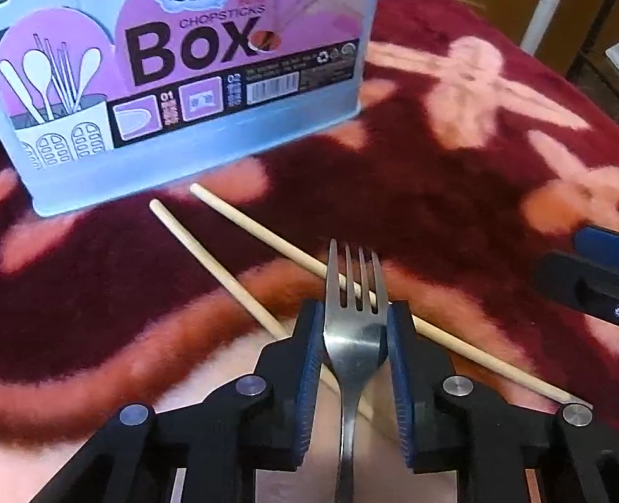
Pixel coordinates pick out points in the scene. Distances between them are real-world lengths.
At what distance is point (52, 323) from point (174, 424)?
8.9 centimetres

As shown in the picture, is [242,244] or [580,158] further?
[580,158]

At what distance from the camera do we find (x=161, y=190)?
166 millimetres

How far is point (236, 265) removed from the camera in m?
0.15

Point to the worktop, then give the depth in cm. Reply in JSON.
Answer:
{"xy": [493, 190], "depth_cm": 17.6}

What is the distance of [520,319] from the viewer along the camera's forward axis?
139 mm

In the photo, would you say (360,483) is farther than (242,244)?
No

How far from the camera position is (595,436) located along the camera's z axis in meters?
0.05

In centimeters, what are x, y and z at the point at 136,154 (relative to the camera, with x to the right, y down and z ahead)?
(-7.7, -4.0, 15.5)

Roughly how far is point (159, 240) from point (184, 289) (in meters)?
0.03

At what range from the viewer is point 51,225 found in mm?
153

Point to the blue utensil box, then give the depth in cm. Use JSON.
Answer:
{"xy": [164, 55], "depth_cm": 12.5}

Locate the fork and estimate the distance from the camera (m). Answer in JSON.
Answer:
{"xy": [353, 333], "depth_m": 0.122}

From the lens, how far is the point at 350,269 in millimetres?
141

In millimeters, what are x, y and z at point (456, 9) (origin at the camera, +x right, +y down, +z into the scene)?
(146, -247, 322)

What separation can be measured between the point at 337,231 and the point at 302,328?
0.06m

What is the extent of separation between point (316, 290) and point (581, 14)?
1395 millimetres

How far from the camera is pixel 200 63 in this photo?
0.446ft

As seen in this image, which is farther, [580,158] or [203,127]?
[580,158]

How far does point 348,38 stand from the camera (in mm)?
164
